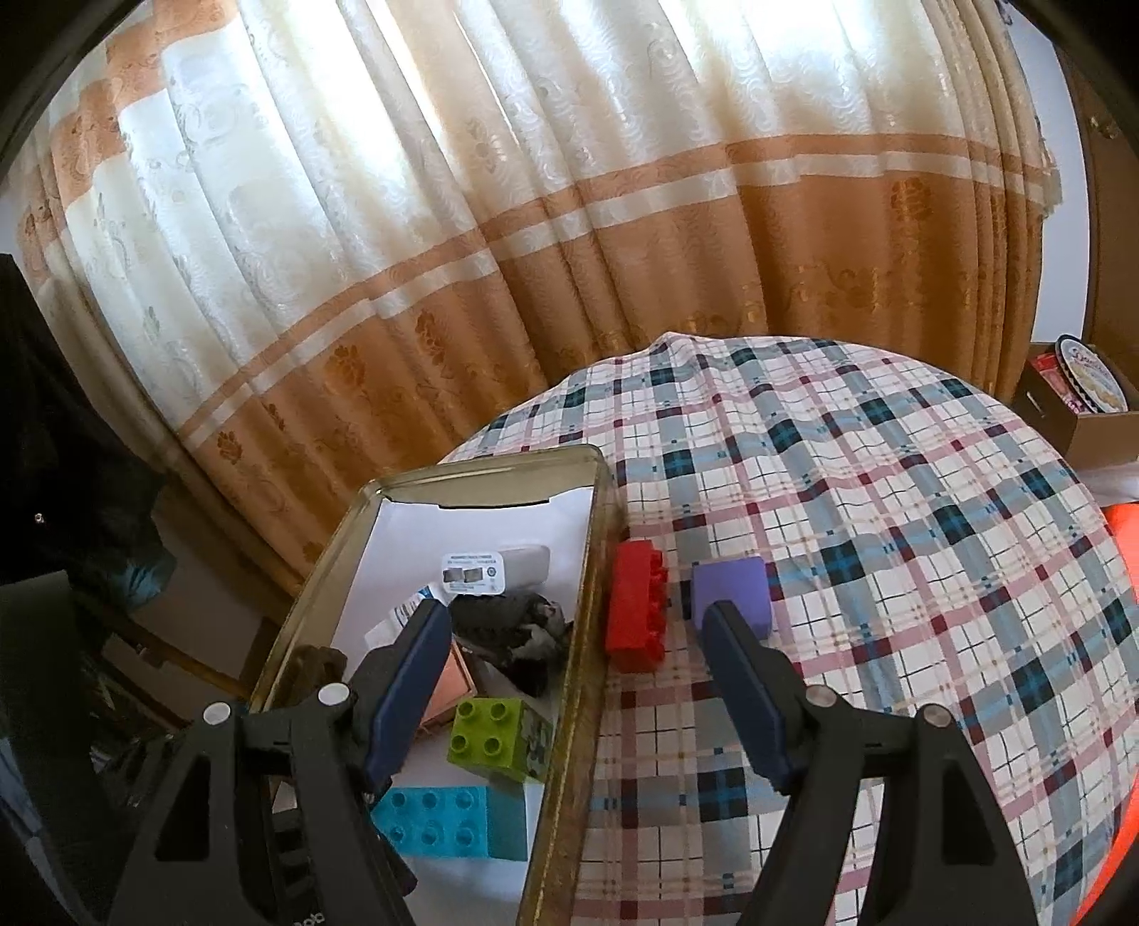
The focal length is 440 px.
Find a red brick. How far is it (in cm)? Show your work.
Pixel: (636, 606)
Edge pixels: (608, 605), (665, 608)
Size in the image = √((665 − 608)² + (608 − 605)²) = 57 px
Physical size ≈ 2.7 cm
Distance = focal length × physical size / size in the image = 440 × 2.7 / 57 = 20.8 cm
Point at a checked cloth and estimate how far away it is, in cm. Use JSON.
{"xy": [889, 498], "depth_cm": 21.4}
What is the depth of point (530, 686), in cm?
19.2
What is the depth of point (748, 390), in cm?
32.4
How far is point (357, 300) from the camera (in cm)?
60.6
